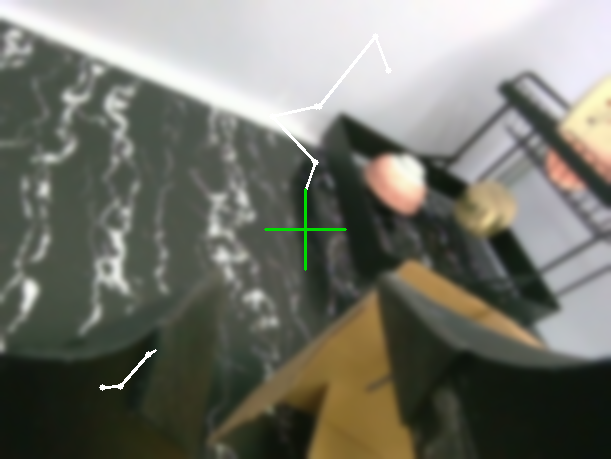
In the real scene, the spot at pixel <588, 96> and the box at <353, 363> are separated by 45.4 cm, point to point.
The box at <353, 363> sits 26.8 cm from the camera.
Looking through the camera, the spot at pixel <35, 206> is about 29.7 cm away.
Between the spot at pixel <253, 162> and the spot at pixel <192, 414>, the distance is 42.5 cm.
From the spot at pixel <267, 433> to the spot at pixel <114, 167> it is 28.4 cm.
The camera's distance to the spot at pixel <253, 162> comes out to 50.6 cm.
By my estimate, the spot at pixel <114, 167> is 36.6 cm from the camera.
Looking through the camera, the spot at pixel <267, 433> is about 28.6 cm away.
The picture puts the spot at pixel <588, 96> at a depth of 45.8 cm.
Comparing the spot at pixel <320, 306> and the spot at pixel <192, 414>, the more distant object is the spot at pixel <320, 306>.
